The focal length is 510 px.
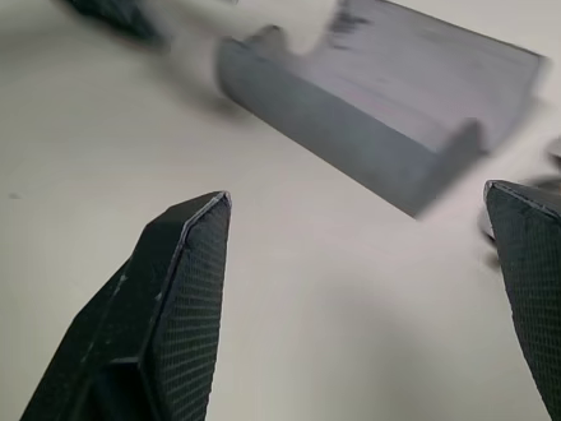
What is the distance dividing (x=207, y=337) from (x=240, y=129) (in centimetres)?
21.9

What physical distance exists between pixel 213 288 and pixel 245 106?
0.222 metres

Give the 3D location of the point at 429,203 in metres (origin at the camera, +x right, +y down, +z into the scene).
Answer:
(0.071, -0.004, 0.236)

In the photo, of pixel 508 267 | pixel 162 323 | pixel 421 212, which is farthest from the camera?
pixel 421 212

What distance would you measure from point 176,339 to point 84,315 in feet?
0.039

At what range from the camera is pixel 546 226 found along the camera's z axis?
3.00 inches

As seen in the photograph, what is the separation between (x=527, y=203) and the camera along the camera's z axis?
8.4 cm

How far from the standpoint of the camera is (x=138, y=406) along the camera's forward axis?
0.208 ft

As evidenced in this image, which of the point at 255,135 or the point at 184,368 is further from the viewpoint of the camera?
the point at 255,135

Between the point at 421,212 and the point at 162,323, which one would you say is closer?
the point at 162,323

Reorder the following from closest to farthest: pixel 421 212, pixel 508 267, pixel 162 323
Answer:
pixel 162 323 < pixel 508 267 < pixel 421 212

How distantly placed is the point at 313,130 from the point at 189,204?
0.178 metres

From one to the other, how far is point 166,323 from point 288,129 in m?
0.218

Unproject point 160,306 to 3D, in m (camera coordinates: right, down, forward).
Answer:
(-0.015, 0.012, 0.066)

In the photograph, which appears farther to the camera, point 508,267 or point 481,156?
point 481,156

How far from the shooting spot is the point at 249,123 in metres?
0.295

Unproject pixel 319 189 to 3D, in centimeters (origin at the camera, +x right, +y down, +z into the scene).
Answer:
(2.0, -1.1, 25.3)

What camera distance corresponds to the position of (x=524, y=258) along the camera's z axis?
8.5 cm

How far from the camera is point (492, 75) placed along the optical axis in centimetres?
27.7

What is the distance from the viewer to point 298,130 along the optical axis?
0.268 metres

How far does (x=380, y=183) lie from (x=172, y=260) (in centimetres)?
18.1

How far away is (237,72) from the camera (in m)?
0.285

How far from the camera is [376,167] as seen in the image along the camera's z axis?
23.7cm
